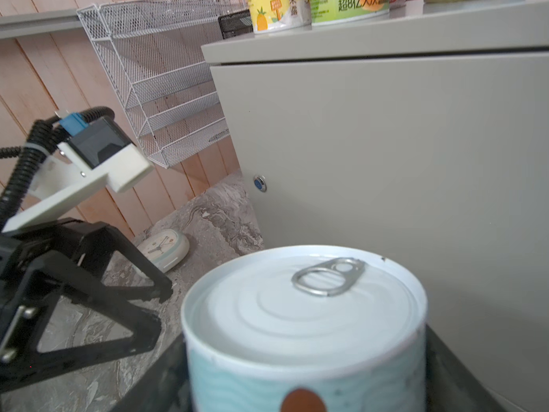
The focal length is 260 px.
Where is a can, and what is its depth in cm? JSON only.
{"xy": [302, 322], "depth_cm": 7.0}
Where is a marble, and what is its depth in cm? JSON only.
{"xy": [216, 220], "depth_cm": 63.3}
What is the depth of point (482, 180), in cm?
18.3
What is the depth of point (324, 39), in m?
0.211
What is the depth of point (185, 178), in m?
0.776
